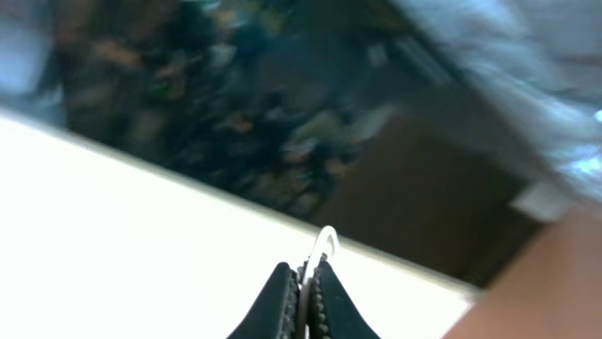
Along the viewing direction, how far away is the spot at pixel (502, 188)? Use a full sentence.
In camera coordinates, the spot at pixel (502, 188) has a depth of 82 cm.

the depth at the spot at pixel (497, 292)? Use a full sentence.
Judging by eye, the spot at pixel (497, 292) is 86 cm from the camera.

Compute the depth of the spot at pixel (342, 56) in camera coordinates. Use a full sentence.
The spot at pixel (342, 56) appears at a camera distance of 55 cm.

